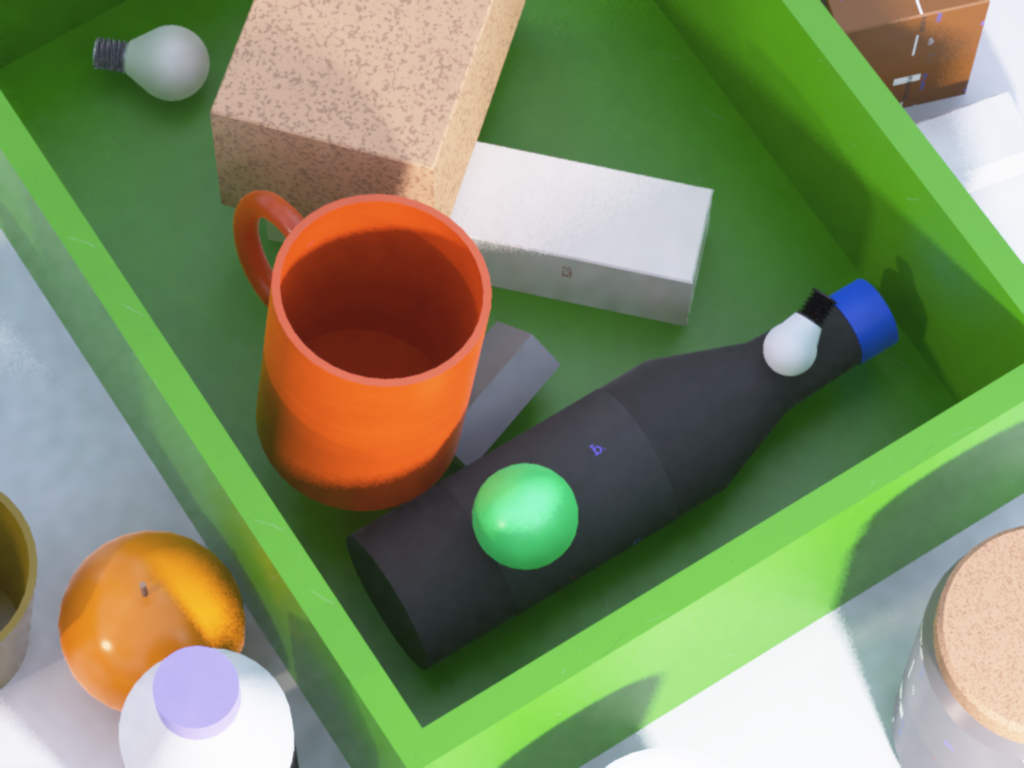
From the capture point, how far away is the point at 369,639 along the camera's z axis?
137.7cm

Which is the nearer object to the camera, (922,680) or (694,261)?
(922,680)

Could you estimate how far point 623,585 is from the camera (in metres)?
1.387

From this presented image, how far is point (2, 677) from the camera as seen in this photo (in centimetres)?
135.3

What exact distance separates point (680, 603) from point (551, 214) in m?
0.211

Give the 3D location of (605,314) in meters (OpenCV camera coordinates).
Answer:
(0.038, -0.028, 1.435)

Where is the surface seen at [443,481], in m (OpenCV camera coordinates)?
(-0.026, 0.038, 1.355)

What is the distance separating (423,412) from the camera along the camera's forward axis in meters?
1.285

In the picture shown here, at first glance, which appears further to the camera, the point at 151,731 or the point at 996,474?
the point at 996,474

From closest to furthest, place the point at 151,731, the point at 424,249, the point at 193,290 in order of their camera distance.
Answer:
the point at 151,731 → the point at 424,249 → the point at 193,290

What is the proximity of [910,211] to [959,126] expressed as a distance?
109mm

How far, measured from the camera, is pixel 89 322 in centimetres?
136.2

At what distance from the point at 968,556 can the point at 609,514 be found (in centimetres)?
15.0

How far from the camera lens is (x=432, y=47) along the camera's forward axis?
1.353 metres

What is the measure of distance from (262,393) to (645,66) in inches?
10.03

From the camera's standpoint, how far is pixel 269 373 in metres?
1.306

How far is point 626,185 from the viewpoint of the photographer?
4.630ft

